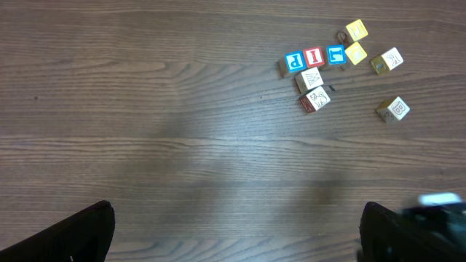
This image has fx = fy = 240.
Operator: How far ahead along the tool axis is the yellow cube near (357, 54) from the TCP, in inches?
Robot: 13in
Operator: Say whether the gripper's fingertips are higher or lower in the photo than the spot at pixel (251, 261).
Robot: Higher
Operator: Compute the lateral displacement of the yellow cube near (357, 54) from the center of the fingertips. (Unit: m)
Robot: Right 0.20m
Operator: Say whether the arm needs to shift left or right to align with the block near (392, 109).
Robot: Right
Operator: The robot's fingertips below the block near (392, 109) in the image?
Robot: Yes
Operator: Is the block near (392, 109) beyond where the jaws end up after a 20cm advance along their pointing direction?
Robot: Yes
